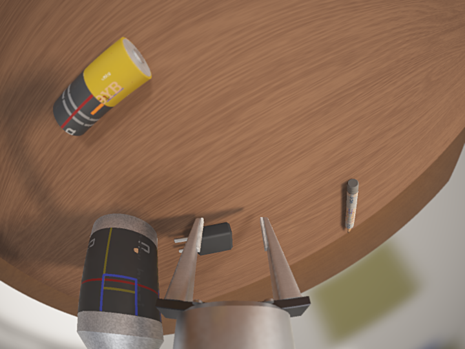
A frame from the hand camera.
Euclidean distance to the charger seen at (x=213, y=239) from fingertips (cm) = 2.8
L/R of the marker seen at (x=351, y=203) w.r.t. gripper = right
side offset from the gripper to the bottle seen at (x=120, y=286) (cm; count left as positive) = +7.3
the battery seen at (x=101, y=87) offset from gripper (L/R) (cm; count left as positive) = +5.7
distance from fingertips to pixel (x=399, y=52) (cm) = 21.5
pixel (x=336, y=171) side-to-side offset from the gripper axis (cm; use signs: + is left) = -10.4
